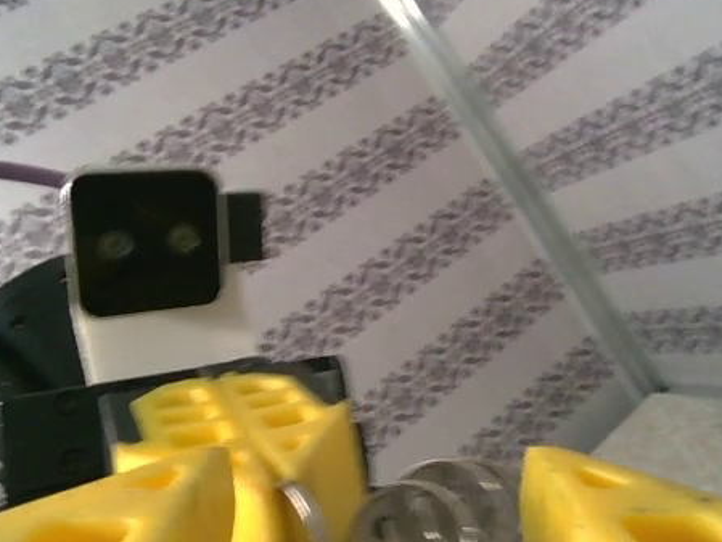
How far is the spot at pixel (685, 322) from me, looking through this camera?

Estimated at 781 millimeters.

Where along the depth axis is the spot at pixel (280, 378), counting from the camera?

About 165 millimeters.

In the actual world, the spot at pixel (280, 378) is how far from the spot at pixel (343, 253)?

Best guess: 643 millimeters.

Camera-to-spot at pixel (343, 253) range?

Roughly 807 millimeters.

Quick one: depth of the spot at pixel (626, 193)?

I'd say 738 millimeters.

What distance is the spot at pixel (660, 71) from the camera at?

Looks like 601 millimeters.

